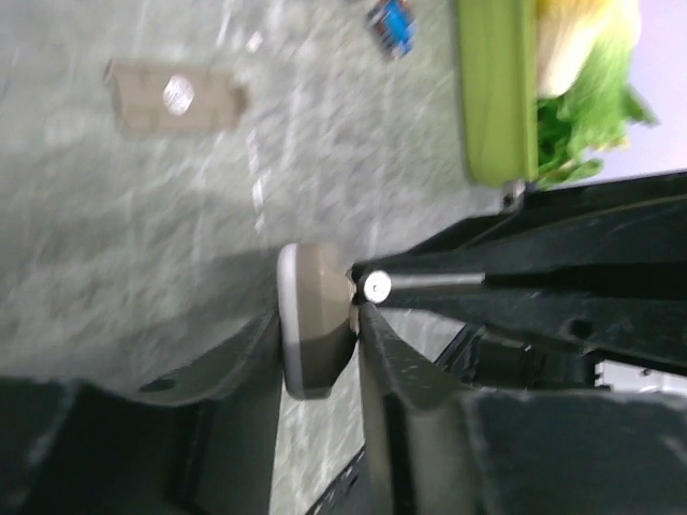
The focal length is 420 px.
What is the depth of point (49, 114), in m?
0.124
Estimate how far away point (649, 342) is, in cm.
13.3
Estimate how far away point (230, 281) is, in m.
0.188
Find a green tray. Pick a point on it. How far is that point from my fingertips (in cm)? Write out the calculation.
Where the fingertips would meet: at (325, 310), depth: about 14.9 cm
Green tray: at (495, 29), depth: about 42.6 cm
Forward = object depth - fingertip depth = 42.6 - 14.9 = 27.7 cm
Right of the fingertips: about 16.3 cm
Down from the fingertips: about -25.4 cm
Distance = sqrt(forward^2 + right^2 + down^2) = sqrt(27.7^2 + 16.3^2 + (-25.4)^2) = 41.0 cm
